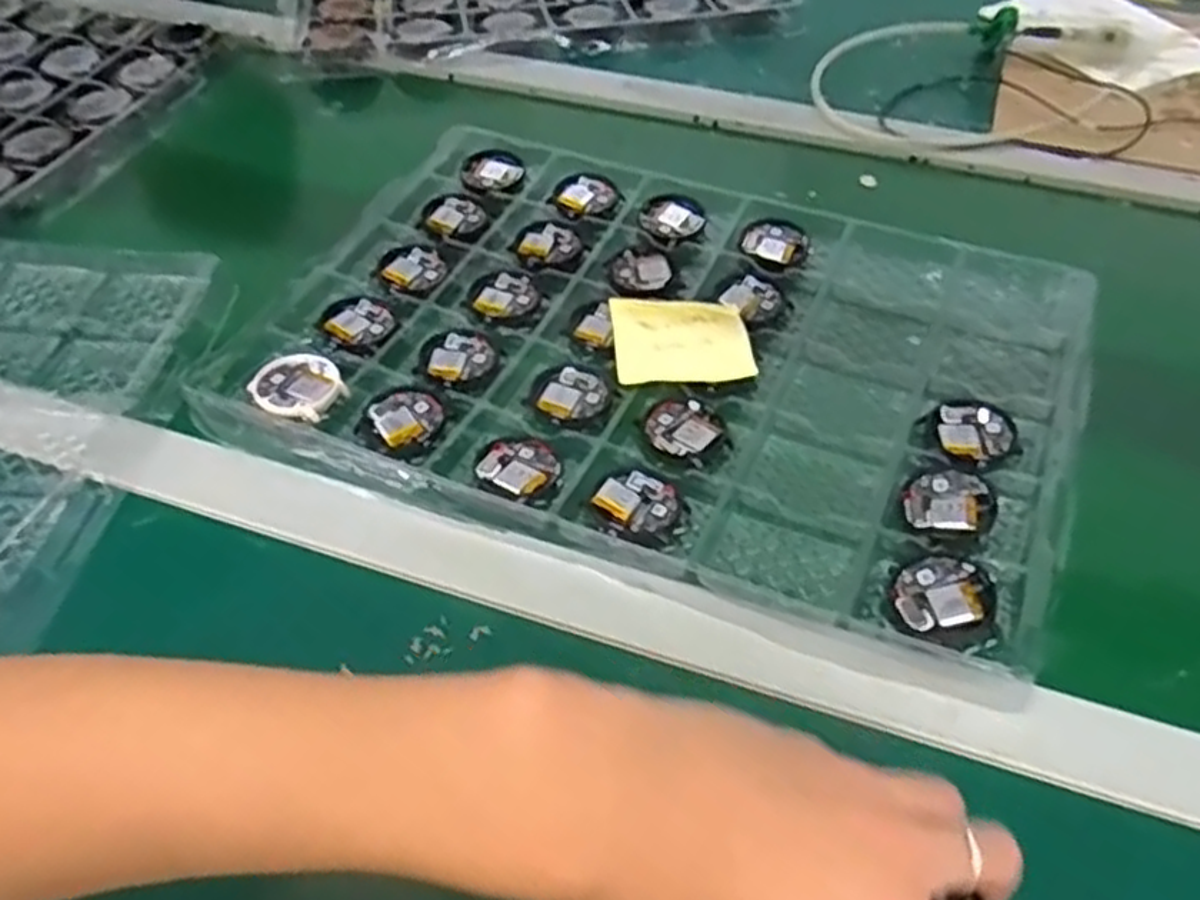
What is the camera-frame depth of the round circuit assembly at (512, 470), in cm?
47.0
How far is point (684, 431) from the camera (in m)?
0.490
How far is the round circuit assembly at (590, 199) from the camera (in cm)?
63.0
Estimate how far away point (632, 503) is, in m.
0.451
